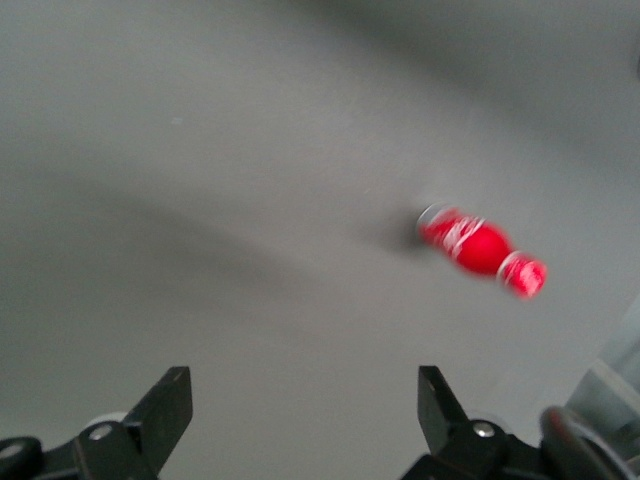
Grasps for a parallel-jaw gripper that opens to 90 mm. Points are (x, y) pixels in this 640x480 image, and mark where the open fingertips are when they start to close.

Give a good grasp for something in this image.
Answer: [[464, 273], [546, 244]]

